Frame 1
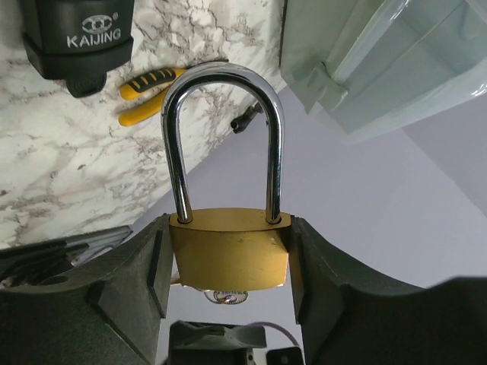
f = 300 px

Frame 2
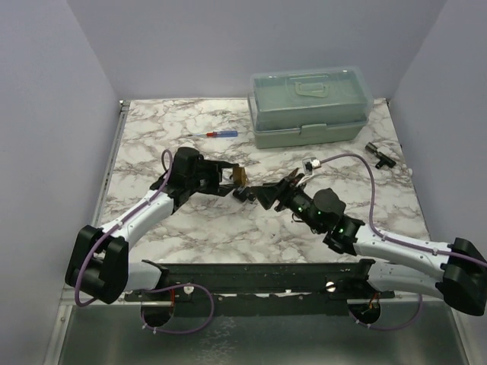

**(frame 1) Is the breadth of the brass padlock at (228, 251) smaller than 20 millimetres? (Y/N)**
N

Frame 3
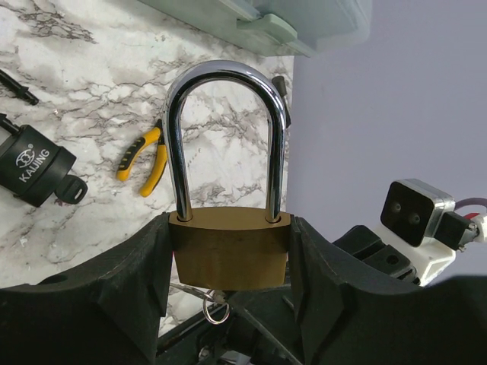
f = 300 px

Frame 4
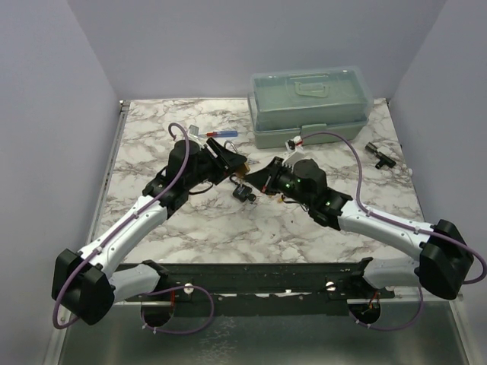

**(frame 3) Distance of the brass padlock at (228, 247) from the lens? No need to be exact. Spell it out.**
one hundred thirty-one millimetres

